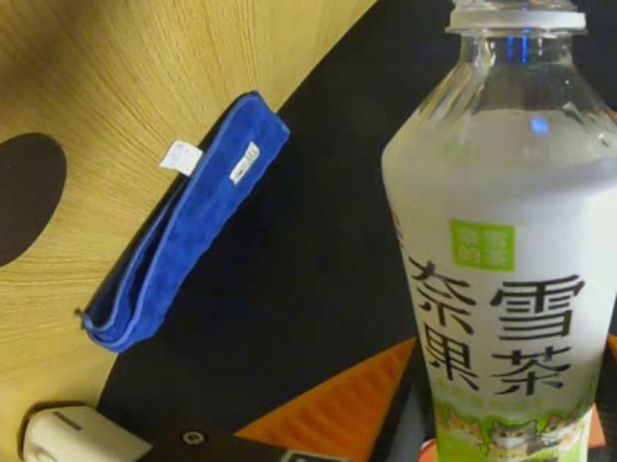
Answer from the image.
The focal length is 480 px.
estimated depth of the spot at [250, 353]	0.507 meters
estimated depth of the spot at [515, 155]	0.066 meters
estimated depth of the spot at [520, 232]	0.066 meters
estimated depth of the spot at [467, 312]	0.080 meters
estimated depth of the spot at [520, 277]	0.071 meters
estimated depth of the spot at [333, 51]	0.569 meters
